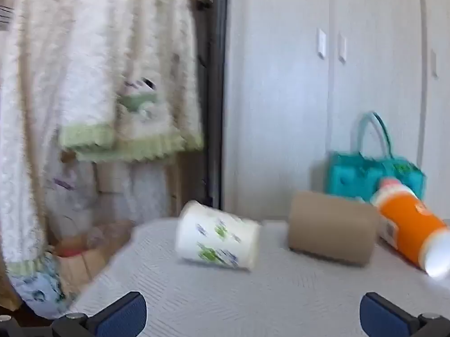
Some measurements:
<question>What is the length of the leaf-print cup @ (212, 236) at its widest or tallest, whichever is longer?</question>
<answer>about 86 mm</answer>
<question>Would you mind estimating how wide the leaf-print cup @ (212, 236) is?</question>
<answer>about 57 mm</answer>
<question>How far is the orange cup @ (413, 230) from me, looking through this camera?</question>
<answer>about 378 mm</answer>
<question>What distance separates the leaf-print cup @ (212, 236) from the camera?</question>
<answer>about 348 mm</answer>
